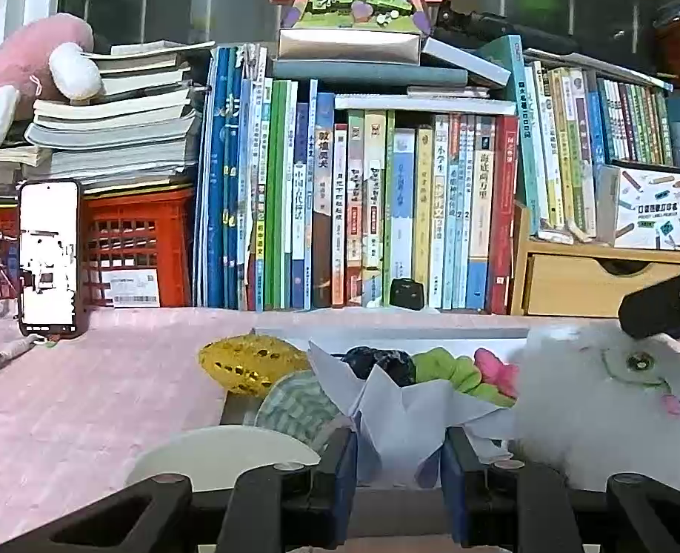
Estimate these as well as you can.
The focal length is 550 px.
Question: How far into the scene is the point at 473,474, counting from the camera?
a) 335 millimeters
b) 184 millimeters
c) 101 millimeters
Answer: c

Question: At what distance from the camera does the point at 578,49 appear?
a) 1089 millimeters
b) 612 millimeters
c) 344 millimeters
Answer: b

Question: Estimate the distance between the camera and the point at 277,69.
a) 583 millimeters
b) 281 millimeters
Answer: a

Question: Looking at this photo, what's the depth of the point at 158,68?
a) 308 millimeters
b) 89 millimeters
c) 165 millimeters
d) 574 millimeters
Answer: d

